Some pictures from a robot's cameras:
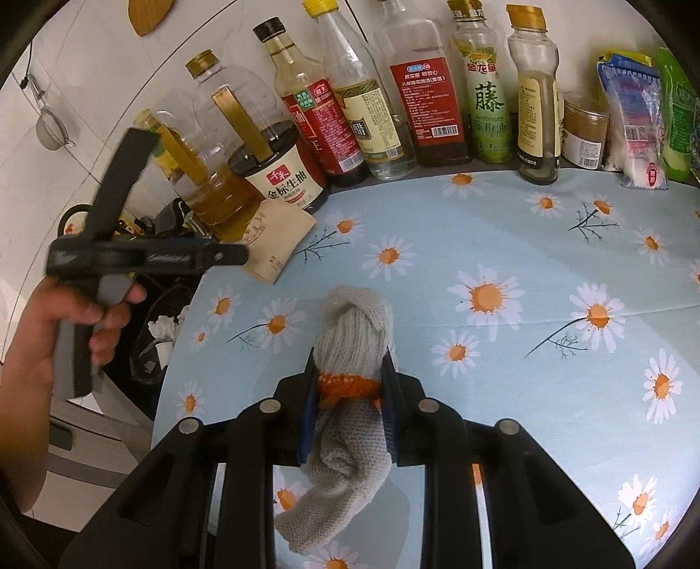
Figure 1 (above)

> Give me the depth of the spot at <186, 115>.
9.4 inches
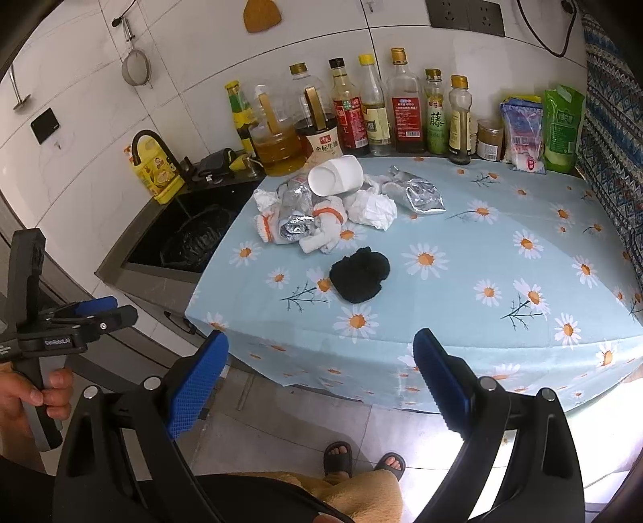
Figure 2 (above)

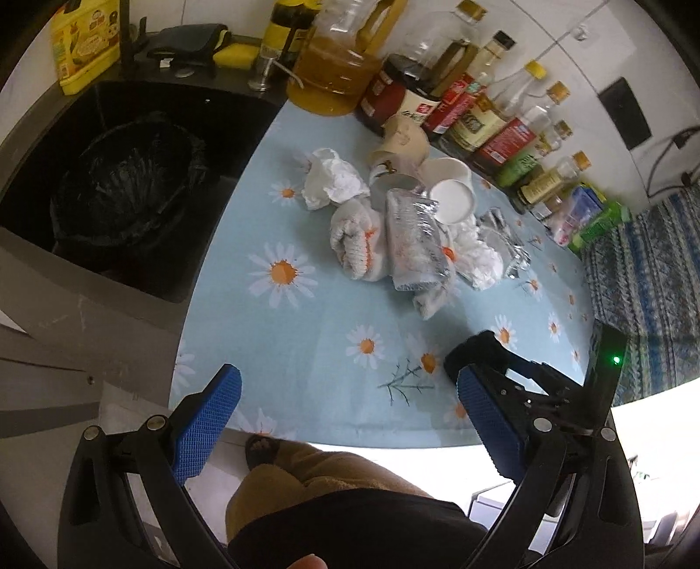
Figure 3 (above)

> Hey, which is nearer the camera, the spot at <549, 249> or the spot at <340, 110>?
The spot at <340, 110>
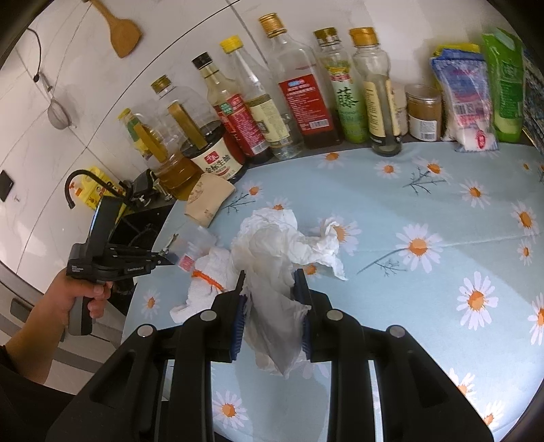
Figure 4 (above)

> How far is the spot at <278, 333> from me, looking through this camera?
3.5 inches
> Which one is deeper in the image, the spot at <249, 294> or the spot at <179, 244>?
The spot at <179, 244>
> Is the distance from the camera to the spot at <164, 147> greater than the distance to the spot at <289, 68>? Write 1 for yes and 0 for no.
1
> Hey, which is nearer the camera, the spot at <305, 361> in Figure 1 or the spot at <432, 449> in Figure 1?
The spot at <432, 449> in Figure 1
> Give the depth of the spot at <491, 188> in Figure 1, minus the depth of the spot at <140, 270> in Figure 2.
-10.7 inches
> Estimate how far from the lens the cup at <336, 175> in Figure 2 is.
14.8 inches
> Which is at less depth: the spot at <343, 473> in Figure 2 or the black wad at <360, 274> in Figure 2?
The black wad at <360, 274> in Figure 2
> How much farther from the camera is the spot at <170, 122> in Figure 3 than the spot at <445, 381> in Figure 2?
8.4 inches
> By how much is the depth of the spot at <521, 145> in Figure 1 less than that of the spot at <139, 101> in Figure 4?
6.7 inches
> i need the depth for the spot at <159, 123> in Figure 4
13.5 inches
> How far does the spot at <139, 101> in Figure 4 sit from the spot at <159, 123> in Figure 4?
6.1 inches
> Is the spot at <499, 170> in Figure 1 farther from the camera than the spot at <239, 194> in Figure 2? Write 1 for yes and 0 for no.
0
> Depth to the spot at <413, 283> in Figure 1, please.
9.2 inches
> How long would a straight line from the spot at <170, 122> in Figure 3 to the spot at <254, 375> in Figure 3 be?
15.9 inches
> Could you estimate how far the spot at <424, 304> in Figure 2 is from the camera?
11.2 inches
